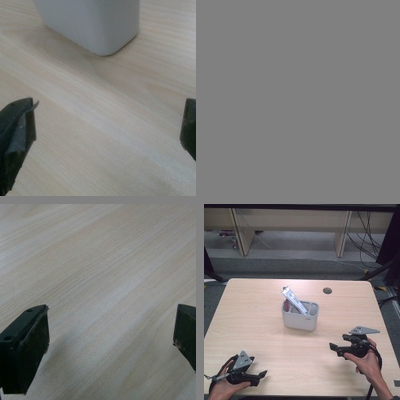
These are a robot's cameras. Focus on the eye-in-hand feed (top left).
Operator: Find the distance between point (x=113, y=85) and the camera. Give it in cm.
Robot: 20.8
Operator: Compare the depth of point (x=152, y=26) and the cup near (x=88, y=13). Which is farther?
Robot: point (x=152, y=26)
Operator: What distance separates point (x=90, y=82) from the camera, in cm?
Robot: 21.6
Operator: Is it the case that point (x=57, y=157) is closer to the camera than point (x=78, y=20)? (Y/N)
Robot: Y.
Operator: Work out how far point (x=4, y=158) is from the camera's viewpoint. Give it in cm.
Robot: 6.6
